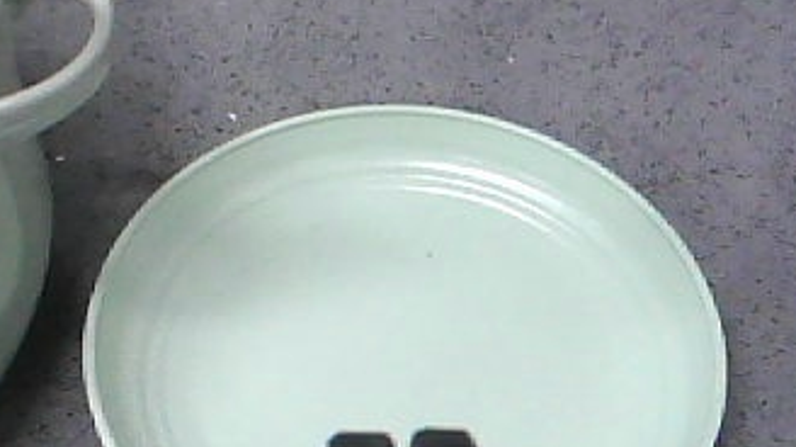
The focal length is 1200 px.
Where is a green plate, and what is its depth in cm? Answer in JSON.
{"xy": [396, 270], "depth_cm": 41.2}
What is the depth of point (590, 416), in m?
0.371
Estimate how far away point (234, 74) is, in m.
0.489
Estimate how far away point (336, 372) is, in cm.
38.3
